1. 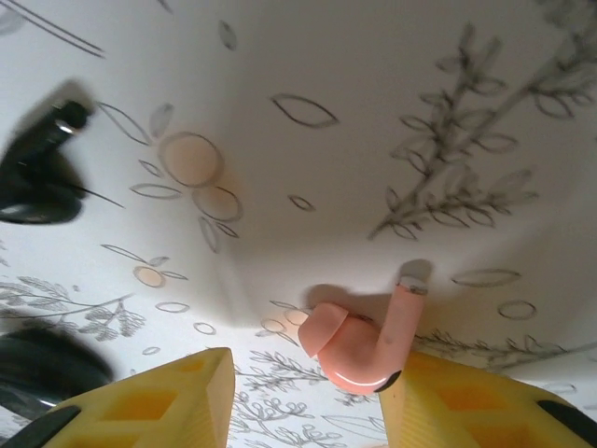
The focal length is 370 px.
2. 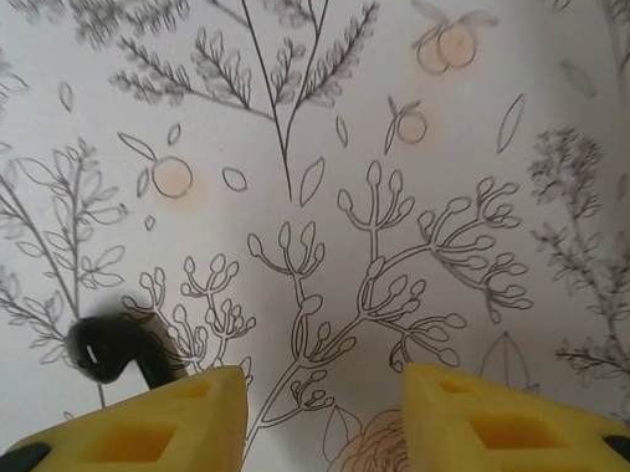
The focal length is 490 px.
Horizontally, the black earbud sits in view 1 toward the left.
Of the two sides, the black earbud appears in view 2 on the left.
